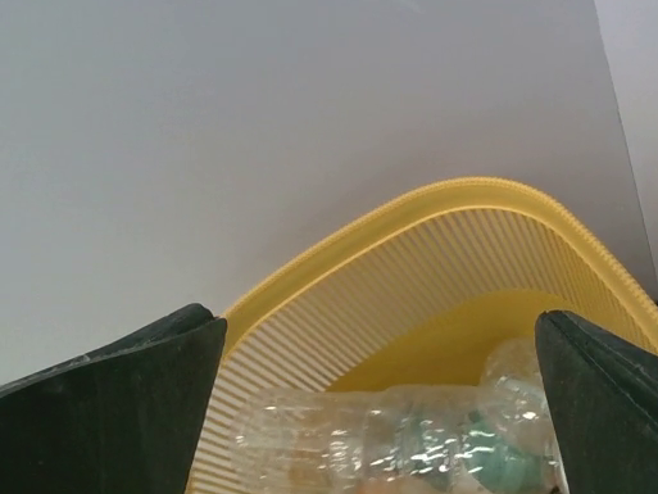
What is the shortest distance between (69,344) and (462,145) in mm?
284

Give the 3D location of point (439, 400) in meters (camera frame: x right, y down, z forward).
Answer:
(0.058, 0.081, 0.285)

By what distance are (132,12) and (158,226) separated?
0.119 m

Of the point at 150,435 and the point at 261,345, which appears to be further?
the point at 261,345

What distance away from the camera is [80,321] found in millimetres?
367

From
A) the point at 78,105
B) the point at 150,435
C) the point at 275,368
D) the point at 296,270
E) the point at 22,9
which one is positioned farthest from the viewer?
the point at 275,368

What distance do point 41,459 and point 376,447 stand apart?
231 millimetres

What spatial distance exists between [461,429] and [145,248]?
0.205 m

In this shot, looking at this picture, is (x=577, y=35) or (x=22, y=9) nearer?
(x=22, y=9)

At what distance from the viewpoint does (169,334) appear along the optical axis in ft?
0.402

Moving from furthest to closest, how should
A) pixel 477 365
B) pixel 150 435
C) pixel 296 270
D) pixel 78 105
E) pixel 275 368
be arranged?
pixel 477 365
pixel 275 368
pixel 296 270
pixel 78 105
pixel 150 435

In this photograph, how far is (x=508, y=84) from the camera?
0.994ft

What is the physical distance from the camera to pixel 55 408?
83 millimetres

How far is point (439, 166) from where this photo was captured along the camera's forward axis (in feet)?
1.088

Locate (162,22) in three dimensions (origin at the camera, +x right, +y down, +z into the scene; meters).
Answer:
(-0.072, -0.099, 0.251)

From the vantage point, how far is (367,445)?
28.8cm

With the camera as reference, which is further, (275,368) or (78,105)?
(275,368)

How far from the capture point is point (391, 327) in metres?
0.373

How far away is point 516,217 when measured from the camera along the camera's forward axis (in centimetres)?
27.9

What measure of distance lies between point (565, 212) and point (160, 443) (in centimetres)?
19.5

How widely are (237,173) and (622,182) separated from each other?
26.2 cm

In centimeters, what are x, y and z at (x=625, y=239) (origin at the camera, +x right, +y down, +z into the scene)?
(22.9, -0.6, 40.5)

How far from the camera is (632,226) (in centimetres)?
39.6
